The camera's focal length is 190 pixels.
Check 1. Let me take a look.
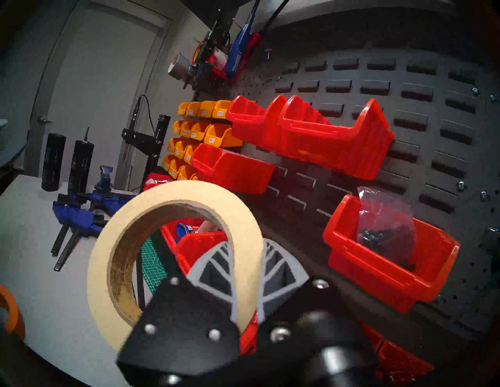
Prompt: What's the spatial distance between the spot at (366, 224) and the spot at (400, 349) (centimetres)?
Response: 20.0

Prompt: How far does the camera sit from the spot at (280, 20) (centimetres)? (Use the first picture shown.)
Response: 64.9

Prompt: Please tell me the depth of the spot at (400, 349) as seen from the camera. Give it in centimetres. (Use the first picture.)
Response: 18.6

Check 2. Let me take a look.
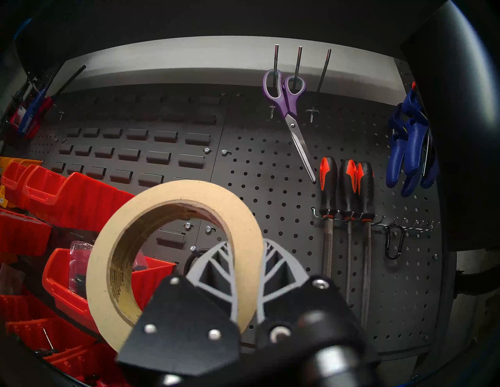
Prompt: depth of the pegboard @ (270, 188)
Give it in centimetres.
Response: 34.5

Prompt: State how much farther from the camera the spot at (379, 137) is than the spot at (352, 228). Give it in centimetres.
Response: 7.1

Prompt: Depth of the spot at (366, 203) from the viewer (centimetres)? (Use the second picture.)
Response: 29.2

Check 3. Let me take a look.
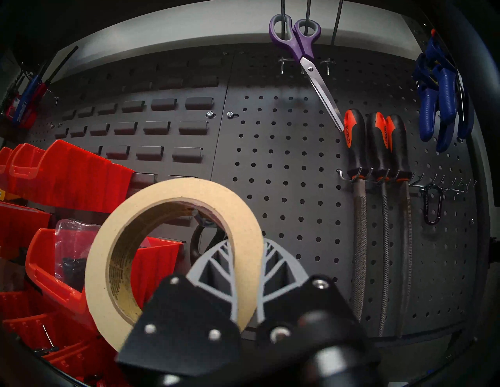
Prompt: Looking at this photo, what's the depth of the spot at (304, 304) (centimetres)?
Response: 6.5

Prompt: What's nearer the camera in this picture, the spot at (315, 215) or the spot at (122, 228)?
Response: spot at (122, 228)

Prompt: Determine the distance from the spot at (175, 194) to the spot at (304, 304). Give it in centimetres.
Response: 10.3

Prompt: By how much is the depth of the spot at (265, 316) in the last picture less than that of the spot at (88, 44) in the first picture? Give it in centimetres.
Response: 133.3

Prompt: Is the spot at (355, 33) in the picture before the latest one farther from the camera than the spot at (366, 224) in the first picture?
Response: Yes

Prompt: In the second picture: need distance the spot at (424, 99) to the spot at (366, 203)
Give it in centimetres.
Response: 18.8

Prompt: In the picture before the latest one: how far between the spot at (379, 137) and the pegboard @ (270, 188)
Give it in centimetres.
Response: 25.4

